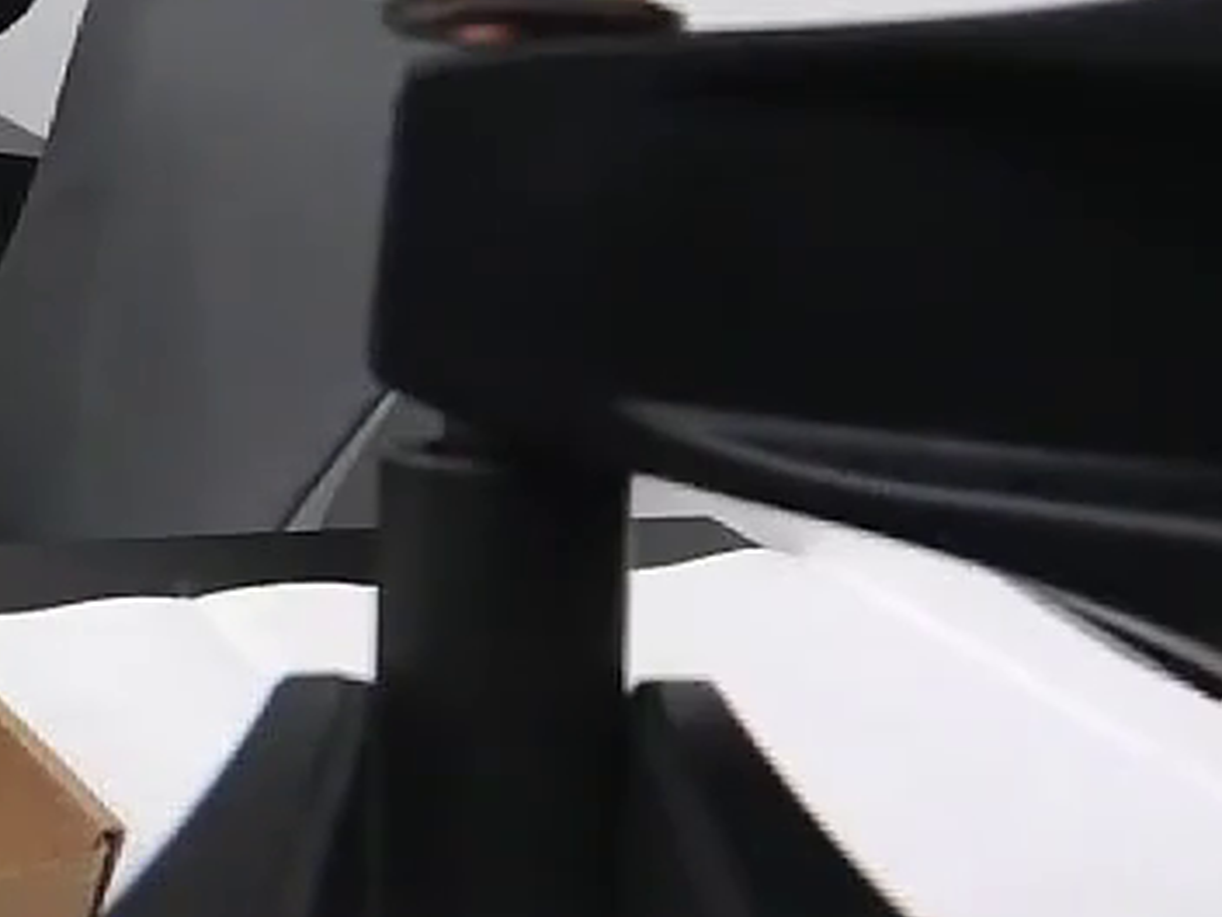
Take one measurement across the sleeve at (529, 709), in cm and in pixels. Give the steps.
Actual size ≈ 1.6 cm
Endpoints: (375, 706), (621, 711)
Apparent size = √((621 - 375)² + (711 - 706)²) = 246 px
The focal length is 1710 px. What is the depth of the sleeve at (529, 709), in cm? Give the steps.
Distance from the camera = focal length · actual size / apparent size = 1710 · 1.6 / 246 = 11.1 cm
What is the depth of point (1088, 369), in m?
0.096
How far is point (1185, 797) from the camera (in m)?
0.730
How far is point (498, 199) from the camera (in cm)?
9.6
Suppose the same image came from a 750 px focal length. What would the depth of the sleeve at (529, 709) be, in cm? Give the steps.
Distance from the camera = focal length · actual size / apparent size = 750 · 1.6 / 246 = 4.9 cm
